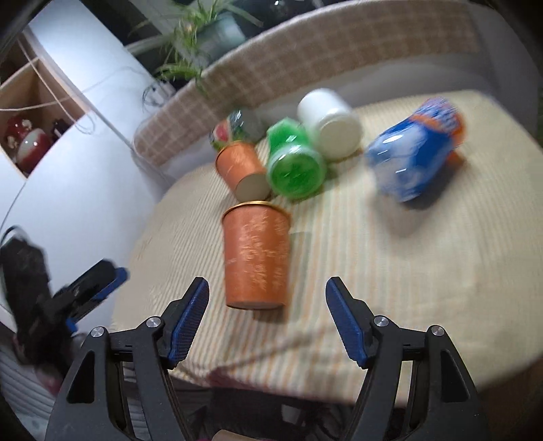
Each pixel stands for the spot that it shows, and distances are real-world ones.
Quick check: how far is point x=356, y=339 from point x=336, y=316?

Approx. 2.8 centimeters

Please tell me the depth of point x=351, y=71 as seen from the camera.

Approx. 28.6 centimeters

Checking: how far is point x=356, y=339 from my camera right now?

Approx. 6.6 centimeters

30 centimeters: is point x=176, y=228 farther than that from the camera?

Yes

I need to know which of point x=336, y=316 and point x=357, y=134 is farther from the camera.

Point x=357, y=134

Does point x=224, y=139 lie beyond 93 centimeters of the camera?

No

